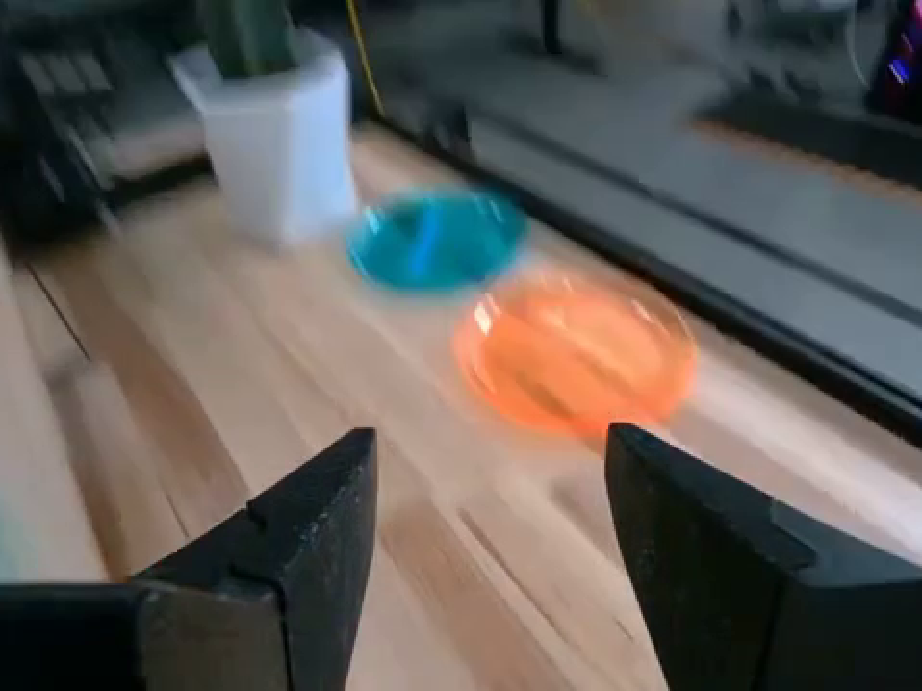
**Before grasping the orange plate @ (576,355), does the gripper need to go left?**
Nope

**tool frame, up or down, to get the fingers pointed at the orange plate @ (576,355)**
Down

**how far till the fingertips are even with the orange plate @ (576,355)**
Approx. 31.1 cm

